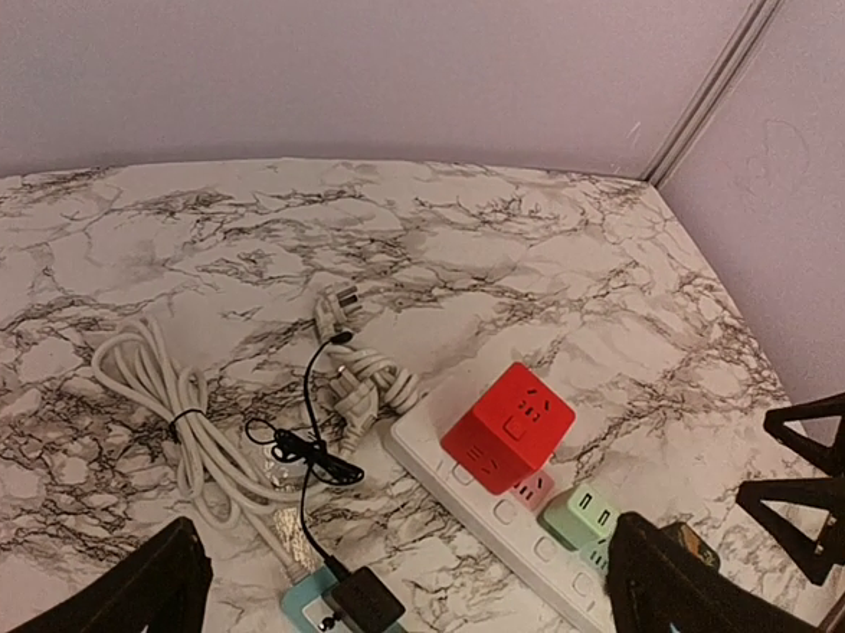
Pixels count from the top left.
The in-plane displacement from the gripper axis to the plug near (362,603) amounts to 0.02 metres to the left and 0.15 metres down.
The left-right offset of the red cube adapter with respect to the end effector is 0.06 metres to the right.
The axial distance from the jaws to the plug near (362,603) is 0.07 metres.
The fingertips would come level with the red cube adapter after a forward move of 0.16 metres.
